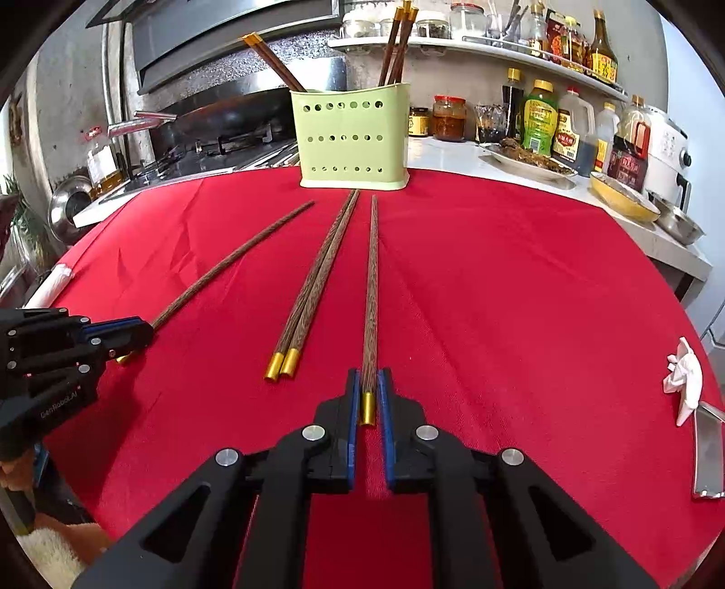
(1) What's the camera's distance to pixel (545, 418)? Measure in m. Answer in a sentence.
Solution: In this image, the depth of pixel (545, 418) is roughly 0.11 metres.
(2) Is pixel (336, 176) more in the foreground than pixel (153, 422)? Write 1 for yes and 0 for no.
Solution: 0
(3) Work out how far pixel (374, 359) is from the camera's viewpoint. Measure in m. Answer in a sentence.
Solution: The distance between the lens and pixel (374, 359) is 0.14 metres.
